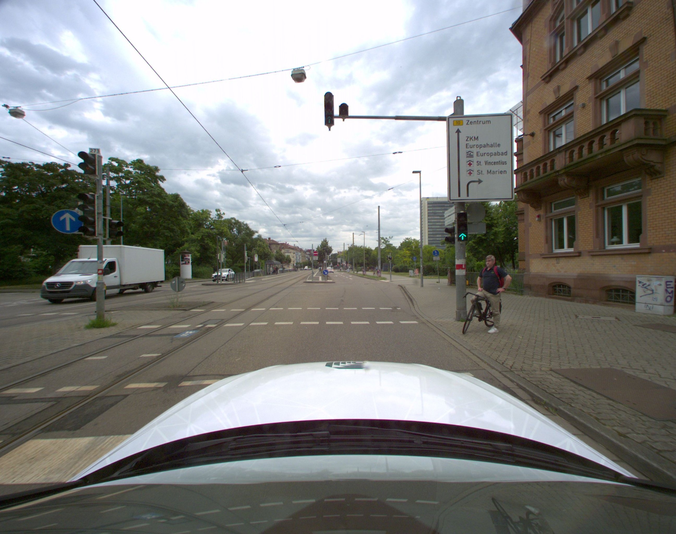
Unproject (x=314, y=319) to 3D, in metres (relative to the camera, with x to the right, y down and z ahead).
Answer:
(-0.86, 1.59, 7.56)

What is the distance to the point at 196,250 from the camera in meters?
39.7

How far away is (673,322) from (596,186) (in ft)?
16.8

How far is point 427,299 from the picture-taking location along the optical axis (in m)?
11.7

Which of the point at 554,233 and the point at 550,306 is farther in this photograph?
the point at 554,233

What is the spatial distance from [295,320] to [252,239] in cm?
6169

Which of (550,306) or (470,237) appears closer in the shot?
(550,306)

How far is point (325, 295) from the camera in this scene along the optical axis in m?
14.3

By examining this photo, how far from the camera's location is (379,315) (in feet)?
27.0

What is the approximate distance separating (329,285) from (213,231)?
32.3 m

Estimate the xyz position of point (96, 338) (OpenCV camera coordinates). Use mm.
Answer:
(-5486, 1607, 5643)

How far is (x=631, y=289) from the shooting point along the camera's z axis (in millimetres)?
7664

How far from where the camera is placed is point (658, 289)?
682 cm

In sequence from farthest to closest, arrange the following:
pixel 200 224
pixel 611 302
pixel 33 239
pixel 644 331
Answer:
1. pixel 200 224
2. pixel 33 239
3. pixel 611 302
4. pixel 644 331

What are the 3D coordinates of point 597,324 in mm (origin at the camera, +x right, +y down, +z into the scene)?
(6073, 1393, 6020)

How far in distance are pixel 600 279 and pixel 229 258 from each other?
262 ft

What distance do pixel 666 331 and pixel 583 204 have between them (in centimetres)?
567

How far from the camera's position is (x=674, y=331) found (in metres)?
5.25

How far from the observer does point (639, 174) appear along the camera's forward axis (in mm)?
7551

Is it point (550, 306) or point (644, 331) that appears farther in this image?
point (550, 306)

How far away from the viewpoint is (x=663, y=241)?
23.1 feet

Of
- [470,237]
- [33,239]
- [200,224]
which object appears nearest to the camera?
[33,239]

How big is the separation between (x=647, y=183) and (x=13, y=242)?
39048 millimetres
